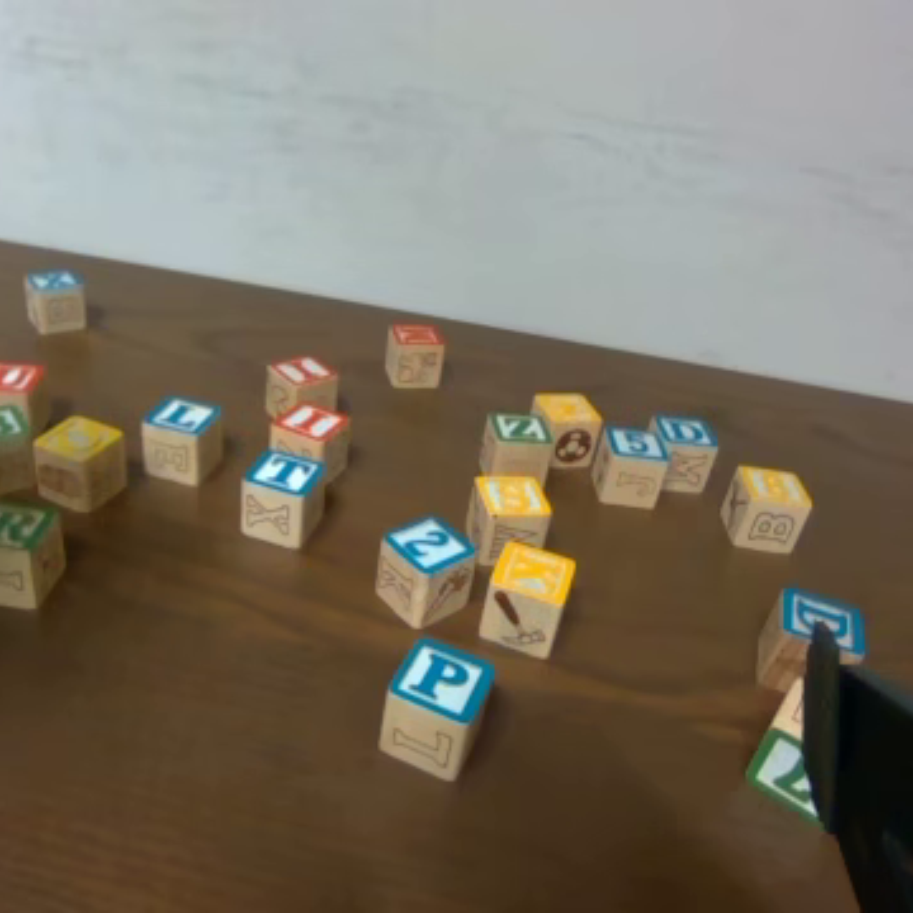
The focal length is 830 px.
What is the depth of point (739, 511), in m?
0.413
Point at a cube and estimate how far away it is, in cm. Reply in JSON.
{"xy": [440, 686], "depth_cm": 27.5}
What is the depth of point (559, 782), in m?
0.285
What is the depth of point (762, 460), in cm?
48.7
